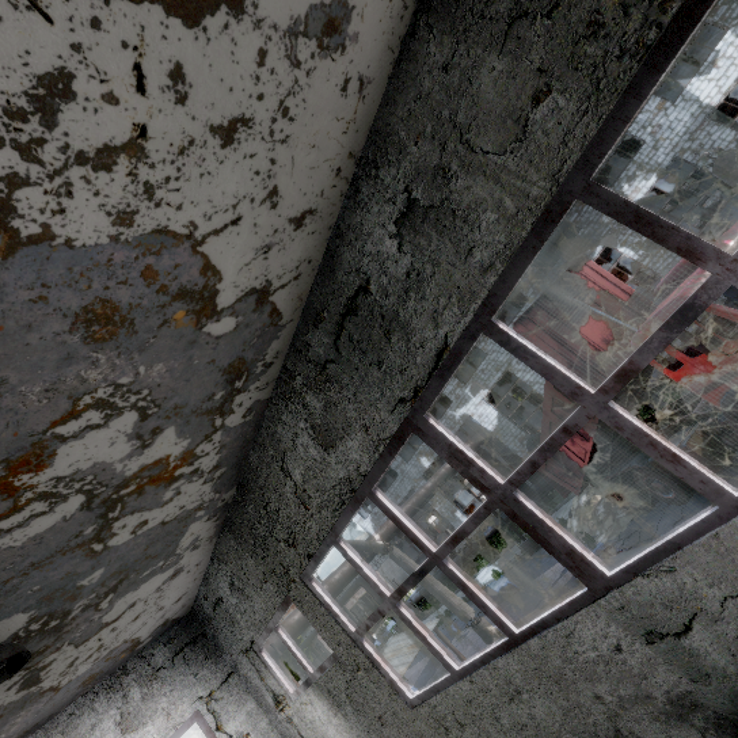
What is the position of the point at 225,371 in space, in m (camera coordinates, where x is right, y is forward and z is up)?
(-1.66, 4.90, -0.03)

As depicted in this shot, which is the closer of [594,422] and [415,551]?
[594,422]

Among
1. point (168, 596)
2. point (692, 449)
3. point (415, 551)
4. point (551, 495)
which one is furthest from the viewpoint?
point (415, 551)

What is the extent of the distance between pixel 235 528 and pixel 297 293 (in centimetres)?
506

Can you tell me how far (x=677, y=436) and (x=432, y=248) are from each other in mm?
9358

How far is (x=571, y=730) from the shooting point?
15.6 ft

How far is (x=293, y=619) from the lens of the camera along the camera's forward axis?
12.1 meters

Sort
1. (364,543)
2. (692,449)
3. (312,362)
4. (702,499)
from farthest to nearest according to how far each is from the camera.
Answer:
(364,543) → (702,499) → (692,449) → (312,362)

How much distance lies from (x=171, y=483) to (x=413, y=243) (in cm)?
433

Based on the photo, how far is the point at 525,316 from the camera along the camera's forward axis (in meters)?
11.2

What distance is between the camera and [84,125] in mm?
2352

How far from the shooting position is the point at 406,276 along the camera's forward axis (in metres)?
4.38

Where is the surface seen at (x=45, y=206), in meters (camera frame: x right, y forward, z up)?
(-1.89, 2.44, 0.94)

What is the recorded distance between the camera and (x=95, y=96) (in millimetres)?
2312

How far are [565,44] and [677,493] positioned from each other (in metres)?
11.4

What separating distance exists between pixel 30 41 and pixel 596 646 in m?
6.14

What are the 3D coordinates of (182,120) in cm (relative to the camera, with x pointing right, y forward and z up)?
(-120, 275, 159)

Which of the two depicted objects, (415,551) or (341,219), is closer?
(341,219)

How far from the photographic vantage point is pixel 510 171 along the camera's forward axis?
359 cm

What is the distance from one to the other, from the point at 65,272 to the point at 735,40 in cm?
2725

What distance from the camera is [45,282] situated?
8.89 ft

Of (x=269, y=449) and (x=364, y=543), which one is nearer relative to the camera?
(x=269, y=449)

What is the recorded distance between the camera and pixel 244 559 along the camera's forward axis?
7.98m
